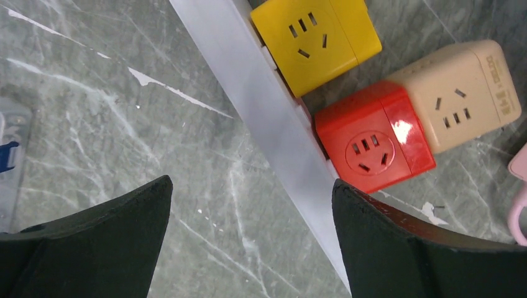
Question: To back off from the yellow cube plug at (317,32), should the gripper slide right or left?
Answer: left

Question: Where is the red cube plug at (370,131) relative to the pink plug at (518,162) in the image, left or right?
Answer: left

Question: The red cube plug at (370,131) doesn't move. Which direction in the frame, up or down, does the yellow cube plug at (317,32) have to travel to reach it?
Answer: down

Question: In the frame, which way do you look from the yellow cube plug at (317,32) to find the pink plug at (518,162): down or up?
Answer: down

